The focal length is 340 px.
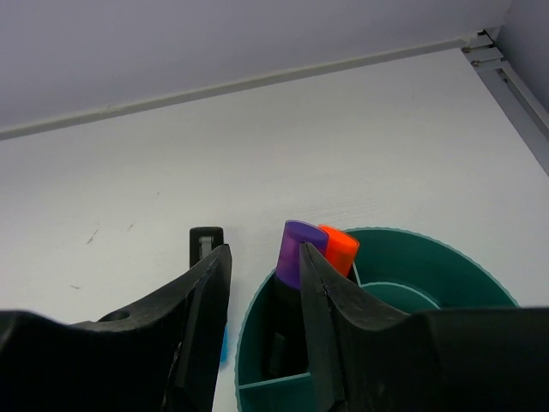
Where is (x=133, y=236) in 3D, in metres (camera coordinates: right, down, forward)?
(-0.144, 0.028, 0.342)

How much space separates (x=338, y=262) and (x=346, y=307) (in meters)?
0.103

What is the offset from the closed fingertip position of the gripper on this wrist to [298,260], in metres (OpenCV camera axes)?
(0.017, 0.008, 0.029)

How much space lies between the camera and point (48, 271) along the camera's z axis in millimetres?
335

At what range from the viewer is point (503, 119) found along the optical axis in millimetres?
350

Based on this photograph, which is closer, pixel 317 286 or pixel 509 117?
pixel 317 286

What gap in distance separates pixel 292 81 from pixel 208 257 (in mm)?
365

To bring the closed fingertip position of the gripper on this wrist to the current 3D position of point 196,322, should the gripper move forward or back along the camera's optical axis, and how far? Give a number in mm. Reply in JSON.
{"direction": "back", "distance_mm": 63}

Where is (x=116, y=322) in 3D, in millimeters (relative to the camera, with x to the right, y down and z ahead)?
(-32, 23, 68)

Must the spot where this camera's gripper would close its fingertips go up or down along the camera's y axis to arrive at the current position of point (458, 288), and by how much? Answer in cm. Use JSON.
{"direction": "down", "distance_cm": 2.7}

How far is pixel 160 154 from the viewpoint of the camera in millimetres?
400

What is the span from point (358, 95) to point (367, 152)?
9.0 cm

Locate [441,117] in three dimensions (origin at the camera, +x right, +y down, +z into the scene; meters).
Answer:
(0.179, -0.099, 0.365)

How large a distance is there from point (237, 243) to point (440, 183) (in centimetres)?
20.1

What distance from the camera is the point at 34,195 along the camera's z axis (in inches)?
15.66

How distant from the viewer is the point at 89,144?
43.3 centimetres

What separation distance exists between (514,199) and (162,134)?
15.09 inches

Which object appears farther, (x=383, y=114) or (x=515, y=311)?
(x=383, y=114)

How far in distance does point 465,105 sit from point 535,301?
0.218 metres

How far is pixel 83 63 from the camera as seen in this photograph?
0.439 m

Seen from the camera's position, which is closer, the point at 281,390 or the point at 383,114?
the point at 281,390

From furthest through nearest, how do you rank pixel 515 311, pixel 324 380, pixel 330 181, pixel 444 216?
pixel 330 181
pixel 444 216
pixel 324 380
pixel 515 311

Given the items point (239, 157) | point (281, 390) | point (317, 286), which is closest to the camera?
point (317, 286)

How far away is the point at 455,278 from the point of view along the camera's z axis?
0.191 meters

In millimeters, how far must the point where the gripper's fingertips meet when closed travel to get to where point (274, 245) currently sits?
163

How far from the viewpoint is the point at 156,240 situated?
1.098 ft

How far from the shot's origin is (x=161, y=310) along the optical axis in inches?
3.12
